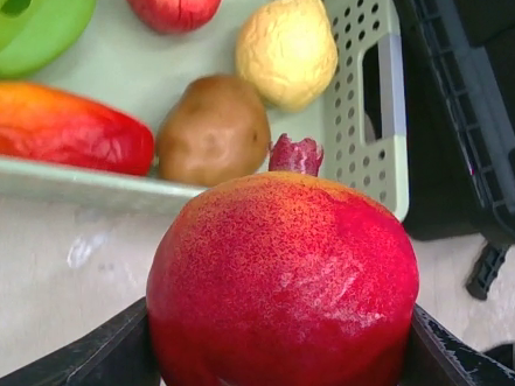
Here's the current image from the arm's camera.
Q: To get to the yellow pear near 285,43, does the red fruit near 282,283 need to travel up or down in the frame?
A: up
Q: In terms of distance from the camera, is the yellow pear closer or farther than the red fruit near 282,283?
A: farther
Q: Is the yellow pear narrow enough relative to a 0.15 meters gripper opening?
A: yes
